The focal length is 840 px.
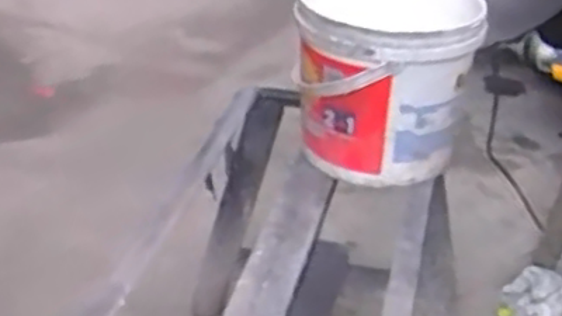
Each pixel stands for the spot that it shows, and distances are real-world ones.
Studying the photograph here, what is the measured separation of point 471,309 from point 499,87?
2.886ft

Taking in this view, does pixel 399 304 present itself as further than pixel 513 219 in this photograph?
No

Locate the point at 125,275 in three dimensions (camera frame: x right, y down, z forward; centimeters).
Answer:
(-13.6, 10.4, 74.9)

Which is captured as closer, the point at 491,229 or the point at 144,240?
the point at 144,240

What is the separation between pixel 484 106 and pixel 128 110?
80.5cm

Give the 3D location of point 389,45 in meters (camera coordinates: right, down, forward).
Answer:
(0.105, -0.108, 0.808)

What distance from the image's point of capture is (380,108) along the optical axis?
851 millimetres

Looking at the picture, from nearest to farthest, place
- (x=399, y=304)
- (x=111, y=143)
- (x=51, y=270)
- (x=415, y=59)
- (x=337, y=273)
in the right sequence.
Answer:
(x=399, y=304) → (x=415, y=59) → (x=337, y=273) → (x=51, y=270) → (x=111, y=143)

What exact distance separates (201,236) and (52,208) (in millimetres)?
500

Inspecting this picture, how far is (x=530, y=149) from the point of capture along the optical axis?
1.738 meters

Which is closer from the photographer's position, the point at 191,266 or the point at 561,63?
the point at 561,63

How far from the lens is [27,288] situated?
4.517ft

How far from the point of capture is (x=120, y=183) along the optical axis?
66.00 inches

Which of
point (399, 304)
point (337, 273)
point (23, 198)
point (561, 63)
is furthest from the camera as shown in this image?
point (23, 198)

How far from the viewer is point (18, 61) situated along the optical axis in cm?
255.4

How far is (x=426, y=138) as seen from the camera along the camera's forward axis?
2.843ft

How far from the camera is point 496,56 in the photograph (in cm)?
197.9

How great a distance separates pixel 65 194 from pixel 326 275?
2.291 feet

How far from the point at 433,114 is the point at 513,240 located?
2.409 feet

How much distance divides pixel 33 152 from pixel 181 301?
693 millimetres

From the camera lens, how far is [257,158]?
3.615 feet

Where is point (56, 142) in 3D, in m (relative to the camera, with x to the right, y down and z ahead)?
(-0.482, -0.034, 1.822)

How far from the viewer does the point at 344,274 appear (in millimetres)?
1153
